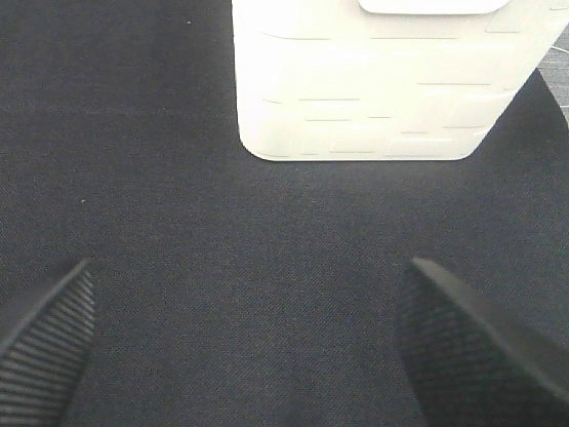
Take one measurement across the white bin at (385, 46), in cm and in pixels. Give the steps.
Actual span ≈ 20.8 cm
Opposite edges: (235, 47), (549, 47)
Span in the image = 549 - 235 = 314 px
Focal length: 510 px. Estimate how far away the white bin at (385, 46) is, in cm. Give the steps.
Depth = focal length × actual span / span in the image = 510 × 20.8 / 314 = 33.8 cm
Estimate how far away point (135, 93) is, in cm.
50.3
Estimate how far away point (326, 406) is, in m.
0.336
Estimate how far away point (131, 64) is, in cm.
52.9
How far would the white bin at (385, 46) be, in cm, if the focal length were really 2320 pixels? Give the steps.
Depth = focal length × actual span / span in the image = 2320 × 20.8 / 314 = 153.7 cm
